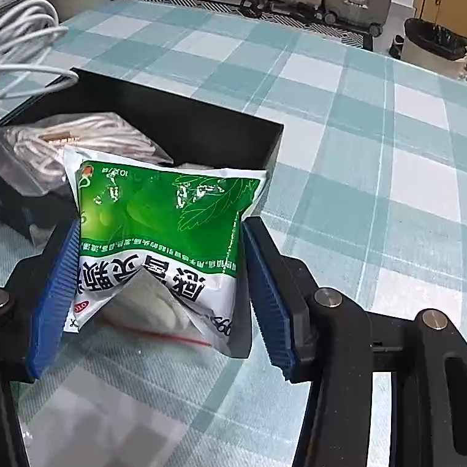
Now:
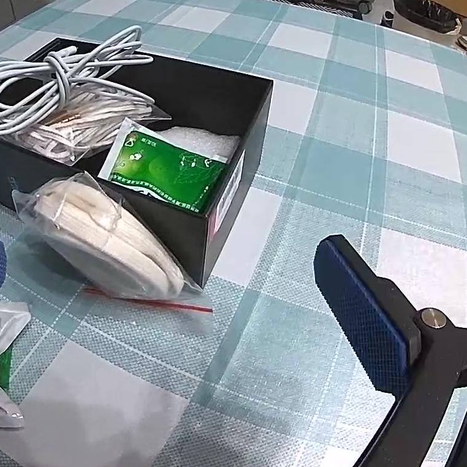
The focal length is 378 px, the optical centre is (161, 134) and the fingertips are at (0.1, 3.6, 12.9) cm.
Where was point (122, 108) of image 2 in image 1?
[125, 141]
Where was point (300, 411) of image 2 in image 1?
[291, 439]
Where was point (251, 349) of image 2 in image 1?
[249, 380]
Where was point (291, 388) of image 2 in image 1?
[283, 417]
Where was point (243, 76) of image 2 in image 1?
[254, 118]
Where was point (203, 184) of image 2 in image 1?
[208, 218]
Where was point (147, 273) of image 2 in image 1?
[153, 307]
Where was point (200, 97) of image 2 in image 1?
[209, 130]
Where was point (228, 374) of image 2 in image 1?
[227, 403]
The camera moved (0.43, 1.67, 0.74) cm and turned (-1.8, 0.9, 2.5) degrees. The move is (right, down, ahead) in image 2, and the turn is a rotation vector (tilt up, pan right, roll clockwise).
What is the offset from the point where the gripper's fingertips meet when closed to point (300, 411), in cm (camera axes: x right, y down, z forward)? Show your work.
Same point in image 1: (291, 439)
Lens distortion: too large to triangulate
Estimated depth ≈ 13.9 cm
Right of the camera ≈ 6.9 cm
Down from the camera ≈ 13.7 cm
From the fingertips = (right, down, depth) − fingertips = (6.9, 13.7, 13.9) − (0.1, 3.6, 12.9) = (6.8, 10.1, 1.0) cm
Is that point where the fingertips would close? no
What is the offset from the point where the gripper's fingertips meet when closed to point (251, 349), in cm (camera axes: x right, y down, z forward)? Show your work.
Same point in image 1: (249, 380)
Lens distortion: too large to triangulate
Estimated depth ≈ 17.0 cm
Right of the camera ≈ 4.7 cm
Down from the camera ≈ 11.3 cm
From the fingertips = (right, down, depth) − fingertips = (4.7, 11.3, 17.0) − (0.1, 3.6, 12.9) = (4.6, 7.7, 4.1) cm
Is that point where the fingertips would close? no
